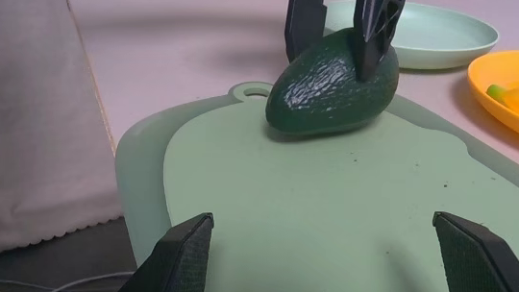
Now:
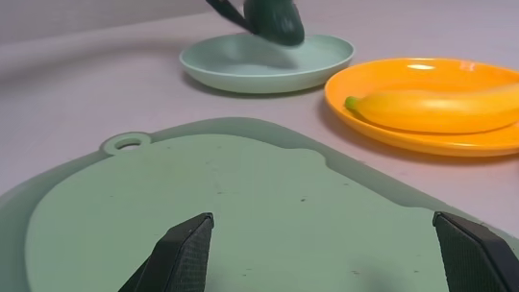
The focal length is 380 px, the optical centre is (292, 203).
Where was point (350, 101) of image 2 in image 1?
[494, 90]
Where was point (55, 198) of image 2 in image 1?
[189, 133]
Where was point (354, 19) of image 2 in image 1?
[492, 3]
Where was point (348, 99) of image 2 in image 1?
[491, 87]
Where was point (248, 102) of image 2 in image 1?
hidden
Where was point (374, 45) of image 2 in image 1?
[517, 34]
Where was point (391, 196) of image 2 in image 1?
out of view
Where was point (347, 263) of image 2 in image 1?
hidden
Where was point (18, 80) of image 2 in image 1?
[153, 15]
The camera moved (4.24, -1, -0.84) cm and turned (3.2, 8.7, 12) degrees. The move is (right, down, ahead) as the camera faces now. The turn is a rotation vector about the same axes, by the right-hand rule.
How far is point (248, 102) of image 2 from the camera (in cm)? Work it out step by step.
Match in image 1: hidden, so can't triangulate
Depth ≈ 35.3 cm
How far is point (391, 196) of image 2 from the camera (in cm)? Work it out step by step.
Match in image 1: out of view, so can't triangulate
Depth ≈ 22.6 cm
